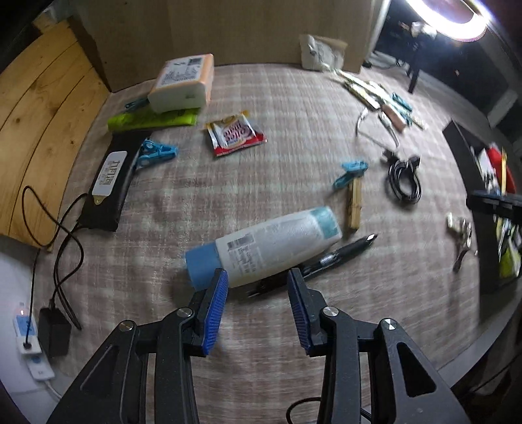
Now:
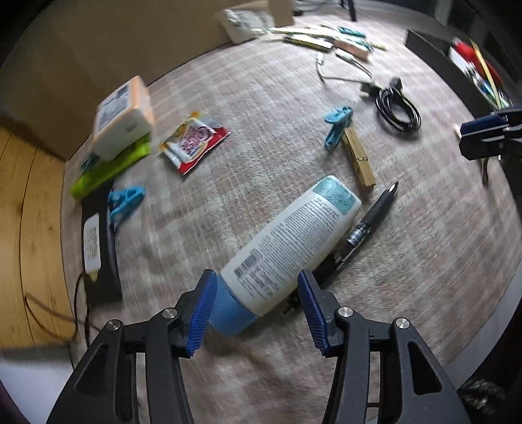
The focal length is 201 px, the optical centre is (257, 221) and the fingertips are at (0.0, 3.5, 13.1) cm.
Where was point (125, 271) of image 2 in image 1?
[128, 209]
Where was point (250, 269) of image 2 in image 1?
[240, 246]
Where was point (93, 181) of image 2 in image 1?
[133, 123]
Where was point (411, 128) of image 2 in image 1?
[408, 201]
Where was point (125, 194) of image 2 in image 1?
[160, 147]
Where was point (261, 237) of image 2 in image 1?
[258, 228]
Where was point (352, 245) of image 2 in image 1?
[321, 265]
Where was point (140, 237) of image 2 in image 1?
[156, 188]
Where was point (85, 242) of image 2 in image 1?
[103, 170]
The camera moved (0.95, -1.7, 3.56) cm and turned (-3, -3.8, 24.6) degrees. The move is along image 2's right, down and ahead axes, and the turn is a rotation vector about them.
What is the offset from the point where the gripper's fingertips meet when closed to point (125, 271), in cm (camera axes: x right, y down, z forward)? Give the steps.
Same point in image 1: (128, 209)
Lens distortion: too large to triangulate
Depth by eye ≈ 17.7 cm
Right of the camera ≈ -14.3 cm
Down from the camera ≈ 5.4 cm
From the fingertips = (right, down, depth) - fingertips = (-14.3, 5.4, 17.7) - (0.0, 3.5, 13.1) = (-14.3, 1.9, 4.6) cm
Would the fingertips close on that exact spot? no
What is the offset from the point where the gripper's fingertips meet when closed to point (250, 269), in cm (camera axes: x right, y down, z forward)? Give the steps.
Same point in image 1: (240, 246)
Lens distortion: small
Corrected for the turn = (240, 246) rotated by (3, 3.8, -24.6) degrees = (263, 238)
Disparity in y = 238 - 269 = -31 px
Pixels from centre = 238 - 221 = 17 px
Depth = (focal length · move down - pixels from centre · move ahead) / disparity = (201 · (-1.7) - 17 · 3.56) / (-31) = (-341.7 - 60.52) / (-31) = -402.22 / (-31) = 13.0 cm
Right of the camera = (x - centre x) · depth / focal length = (250 - 257) · 13.0 / 201 = -0.5 cm
Down from the camera = (y - centre y) · depth / focal length = (269 - 221) · 13.0 / 201 = 3.1 cm
From the fingertips = (right, down, depth) - fingertips = (-0.5, 3.1, 13.0) - (0.0, 3.5, 13.1) = (-0.5, -0.4, -0.1) cm
Would the fingertips close on that exact spot? yes
